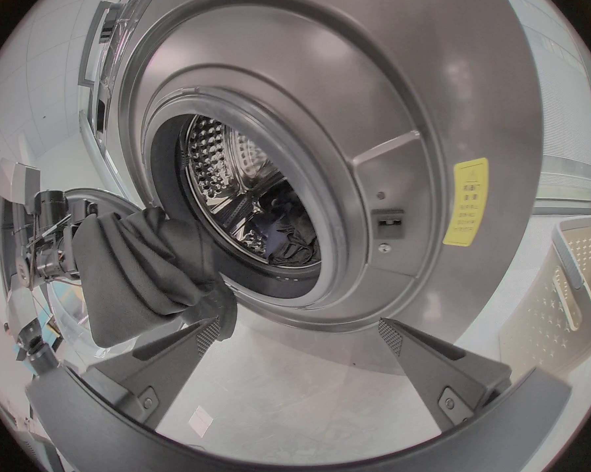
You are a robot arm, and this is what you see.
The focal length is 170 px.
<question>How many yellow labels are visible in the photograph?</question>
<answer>There is one yellow label visible.</answer>
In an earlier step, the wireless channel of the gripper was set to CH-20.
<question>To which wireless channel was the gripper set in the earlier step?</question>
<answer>The gripper was set to wireless channel CH-20.</answer>
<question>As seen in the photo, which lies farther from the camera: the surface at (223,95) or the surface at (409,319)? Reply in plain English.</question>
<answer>The surface at (409,319) lies farther out.</answer>
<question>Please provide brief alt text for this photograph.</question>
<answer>Dark cloth held beside an open washer drum</answer>
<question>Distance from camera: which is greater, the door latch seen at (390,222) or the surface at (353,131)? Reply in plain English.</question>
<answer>That would be the door latch seen at (390,222).</answer>
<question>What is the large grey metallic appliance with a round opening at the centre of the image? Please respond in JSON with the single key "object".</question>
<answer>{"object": "front-loading washing machine"}</answer>
